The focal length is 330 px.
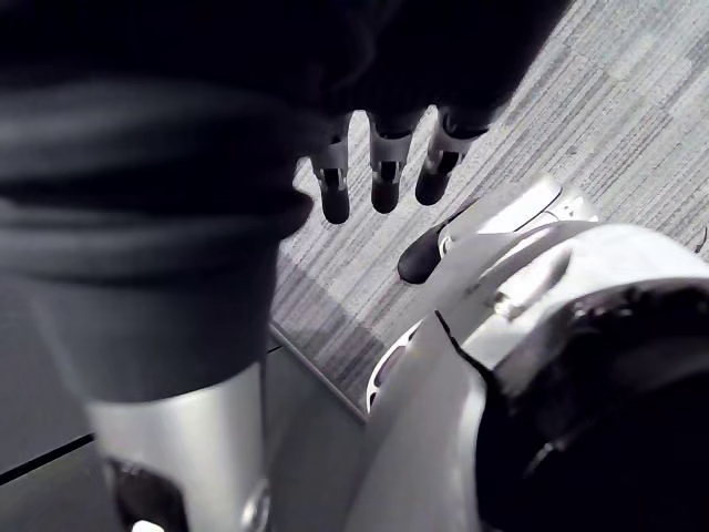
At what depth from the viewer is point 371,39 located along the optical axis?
0.185 ft

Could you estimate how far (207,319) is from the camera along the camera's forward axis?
6.3 cm

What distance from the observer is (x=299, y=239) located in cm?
64.6

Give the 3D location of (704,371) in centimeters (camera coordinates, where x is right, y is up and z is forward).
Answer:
(7.1, -1.8, 6.5)

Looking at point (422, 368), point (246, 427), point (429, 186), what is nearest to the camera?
point (246, 427)

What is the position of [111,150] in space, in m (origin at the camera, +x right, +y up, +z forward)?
(-0.032, 0.017, 0.045)

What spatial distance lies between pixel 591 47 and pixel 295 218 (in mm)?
675

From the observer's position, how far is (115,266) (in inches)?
2.09

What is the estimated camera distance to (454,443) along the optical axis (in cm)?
8.2

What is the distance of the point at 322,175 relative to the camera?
15.5 cm

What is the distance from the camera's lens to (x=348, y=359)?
2.098 feet

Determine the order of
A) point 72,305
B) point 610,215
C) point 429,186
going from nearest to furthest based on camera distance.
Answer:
point 72,305 < point 429,186 < point 610,215

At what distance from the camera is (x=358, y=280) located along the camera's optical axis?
2.040 ft

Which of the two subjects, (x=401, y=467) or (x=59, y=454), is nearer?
(x=401, y=467)

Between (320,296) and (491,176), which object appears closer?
(491,176)

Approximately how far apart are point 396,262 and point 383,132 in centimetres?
48.9

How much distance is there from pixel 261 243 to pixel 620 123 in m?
0.657

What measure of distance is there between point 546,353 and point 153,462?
0.094 meters

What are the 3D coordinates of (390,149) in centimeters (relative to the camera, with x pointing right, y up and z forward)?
(1.9, 5.4, 13.9)

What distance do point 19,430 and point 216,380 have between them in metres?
0.189

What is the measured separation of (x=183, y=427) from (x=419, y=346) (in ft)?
0.269

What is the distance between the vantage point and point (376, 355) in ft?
2.043
